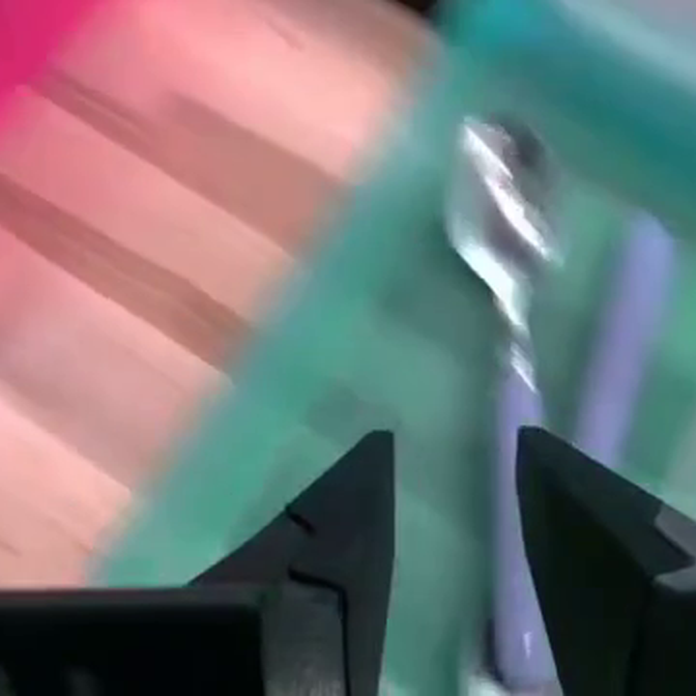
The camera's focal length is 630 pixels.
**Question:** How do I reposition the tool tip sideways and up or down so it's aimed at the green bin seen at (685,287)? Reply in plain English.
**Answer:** In the wrist camera view, aligning the jaws with the green bin seen at (685,287) takes a move of 3 inches to the right and 0 inches up.

